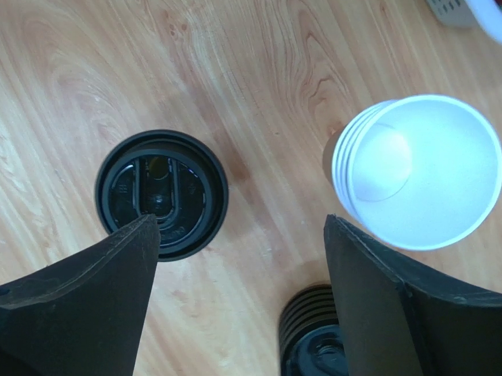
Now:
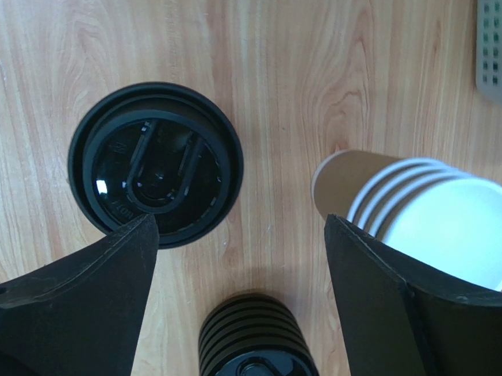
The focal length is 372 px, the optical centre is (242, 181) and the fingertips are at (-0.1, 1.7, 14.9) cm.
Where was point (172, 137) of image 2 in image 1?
[157, 168]
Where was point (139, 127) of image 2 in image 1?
[130, 169]
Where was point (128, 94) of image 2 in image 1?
[122, 150]
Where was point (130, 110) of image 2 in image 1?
[120, 159]
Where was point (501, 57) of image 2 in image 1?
out of view
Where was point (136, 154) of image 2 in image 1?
[134, 188]
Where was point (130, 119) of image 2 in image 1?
[121, 165]
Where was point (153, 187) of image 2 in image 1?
[157, 209]
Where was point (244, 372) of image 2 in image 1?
[320, 356]
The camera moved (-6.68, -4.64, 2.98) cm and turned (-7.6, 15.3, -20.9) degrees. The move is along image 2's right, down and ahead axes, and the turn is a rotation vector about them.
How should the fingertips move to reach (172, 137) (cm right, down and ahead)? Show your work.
Same point in image 1: (157, 168)
Lens distortion: small
With the camera's turn undone = (157, 168) rotated by (7.6, -15.3, 20.9) degrees = (64, 62)
Parallax in x = 64 − 172 = -108 px
Pixels from centre = 64 − 242 = -178 px
Depth = (focal length × move right − pixels from centre × move ahead) ÷ parallax = (372 × (-6.68) − (-178) × 2.98) ÷ (-108) = (-2484.96 − (-530.44)) ÷ (-108) = -1954.52 ÷ (-108) = 18.1 cm
Right of the camera = (x − centre x) × depth ÷ focal length = (172 − 242) × 18.1 ÷ 372 = -3.4 cm
Down from the camera = (y − centre y) × depth ÷ focal length = (137 − 181) × 18.1 ÷ 372 = -2.1 cm
From the fingertips = (right, down, depth) − fingertips = (-3.4, -2.1, 18.1) − (-0.1, 1.7, 14.9) = (-3.3, -3.8, 3.2) cm
Between the fingers? no
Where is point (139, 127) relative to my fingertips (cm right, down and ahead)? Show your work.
Same point in image 1: (130, 169)
Lens distortion: small
With the camera's turn undone = (130, 169) rotated by (7.6, -15.3, 20.9) degrees = (31, 50)
Parallax in x = 31 − 139 = -108 px
Pixels from centre = 31 − 242 = -211 px
Depth = (focal length × move right − pixels from centre × move ahead) ÷ parallax = (372 × (-6.68) − (-211) × 2.98) ÷ (-108) = (-2484.96 − (-628.78)) ÷ (-108) = -1856.18 ÷ (-108) = 17.2 cm
Right of the camera = (x − centre x) × depth ÷ focal length = (139 − 242) × 17.2 ÷ 372 = -4.8 cm
Down from the camera = (y − centre y) × depth ÷ focal length = (127 − 181) × 17.2 ÷ 372 = -2.5 cm
From the fingertips = (right, down, depth) − fingertips = (-4.8, -2.5, 17.2) − (-0.1, 1.7, 14.9) = (-4.7, -4.2, 2.3) cm
Between the fingers? no
